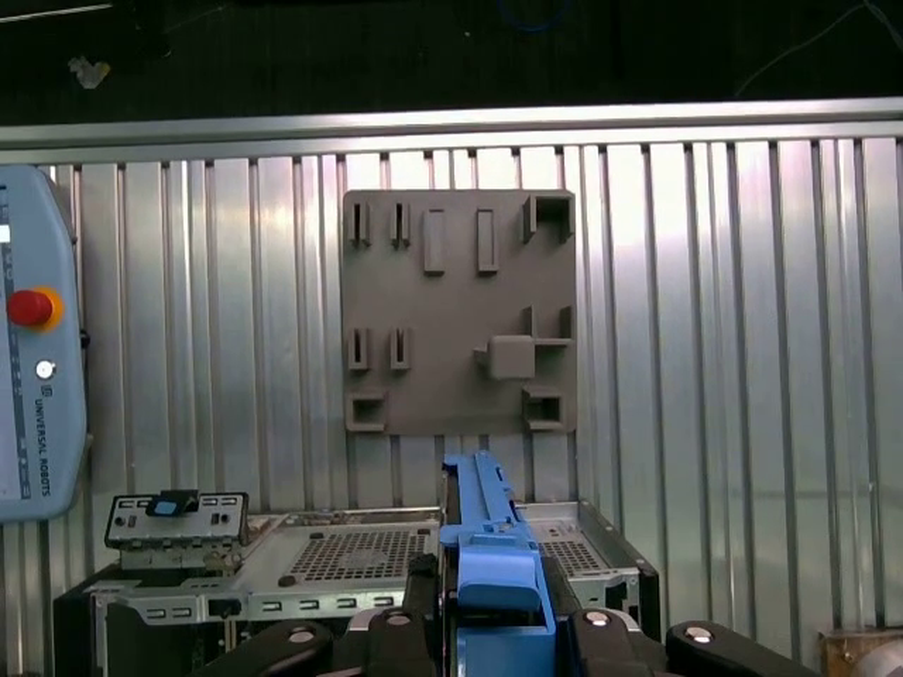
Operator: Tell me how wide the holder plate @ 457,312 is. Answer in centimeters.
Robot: 20.2
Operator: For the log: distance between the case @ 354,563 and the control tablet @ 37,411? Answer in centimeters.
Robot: 30.2
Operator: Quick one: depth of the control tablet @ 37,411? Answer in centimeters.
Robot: 45.2
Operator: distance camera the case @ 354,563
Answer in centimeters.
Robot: 36.9
